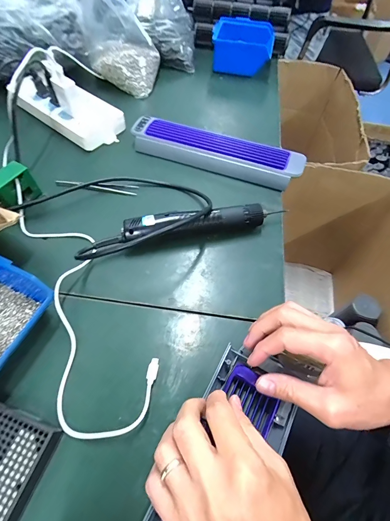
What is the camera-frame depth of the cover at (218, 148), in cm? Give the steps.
Edges: (132, 128), (300, 175)
Real size across the view ≈ 29.9 cm
Apparent size = √((300 − 132)² + (175 − 128)²) = 174 px
Focal length ≈ 280 px
Depth = focal length × real size / apparent size = 280 × 29.9 / 174 = 48.1 cm
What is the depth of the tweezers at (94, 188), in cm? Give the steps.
Edges: (55, 183), (135, 191)
Real size across the view ≈ 12.8 cm
Apparent size = √((135 − 55)² + (191 − 183)²) = 80 px
Depth = focal length × real size / apparent size = 280 × 12.8 / 80 = 44.8 cm
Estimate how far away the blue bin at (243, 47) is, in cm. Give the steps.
Edges: (212, 40), (274, 40)
Real size across the view ≈ 14.2 cm
Apparent size = 274 − 212 = 62 px
Depth = focal length × real size / apparent size = 280 × 14.2 / 62 = 64.1 cm
